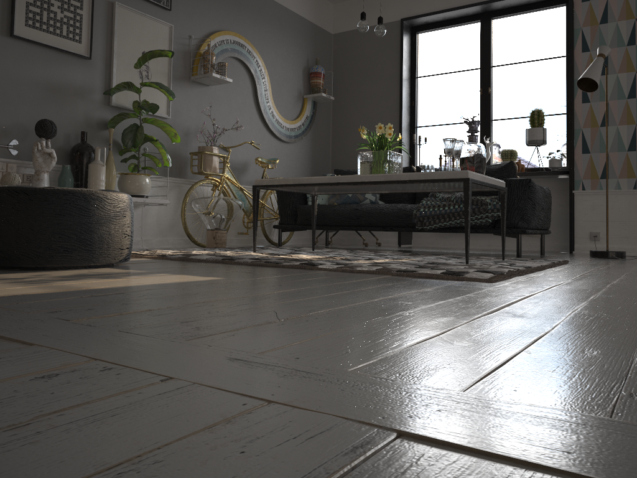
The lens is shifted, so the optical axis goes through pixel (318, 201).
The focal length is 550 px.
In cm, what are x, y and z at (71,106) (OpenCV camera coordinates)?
(-176, -67, 393)

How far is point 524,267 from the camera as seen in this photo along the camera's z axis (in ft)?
8.69

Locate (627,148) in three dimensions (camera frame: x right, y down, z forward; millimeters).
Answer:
(2834, -485, 5051)

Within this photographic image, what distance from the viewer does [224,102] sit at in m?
5.25

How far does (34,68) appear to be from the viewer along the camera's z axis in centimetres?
370

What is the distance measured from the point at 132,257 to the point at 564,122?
35378 millimetres

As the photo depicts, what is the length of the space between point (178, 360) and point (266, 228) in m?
4.98

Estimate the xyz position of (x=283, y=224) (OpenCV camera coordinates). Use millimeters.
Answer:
(-326, 213, 5102)

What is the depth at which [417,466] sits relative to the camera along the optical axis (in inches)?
17.9

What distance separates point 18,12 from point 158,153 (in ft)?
4.41

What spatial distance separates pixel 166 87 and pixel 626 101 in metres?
4.10

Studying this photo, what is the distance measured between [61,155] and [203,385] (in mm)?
3636

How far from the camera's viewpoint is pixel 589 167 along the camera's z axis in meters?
5.22

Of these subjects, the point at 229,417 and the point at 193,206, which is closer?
the point at 229,417

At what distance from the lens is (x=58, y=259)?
7.35 ft

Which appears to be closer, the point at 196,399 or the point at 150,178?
the point at 196,399

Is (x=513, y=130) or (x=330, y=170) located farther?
(x=513, y=130)

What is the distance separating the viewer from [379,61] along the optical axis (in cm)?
652

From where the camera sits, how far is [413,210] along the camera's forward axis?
438 cm

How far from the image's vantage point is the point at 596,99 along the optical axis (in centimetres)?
521

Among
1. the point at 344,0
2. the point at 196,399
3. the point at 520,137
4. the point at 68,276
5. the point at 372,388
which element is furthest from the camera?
the point at 520,137

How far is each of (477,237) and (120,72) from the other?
3987 mm

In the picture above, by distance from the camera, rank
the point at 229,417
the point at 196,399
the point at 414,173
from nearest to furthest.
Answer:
the point at 229,417
the point at 196,399
the point at 414,173
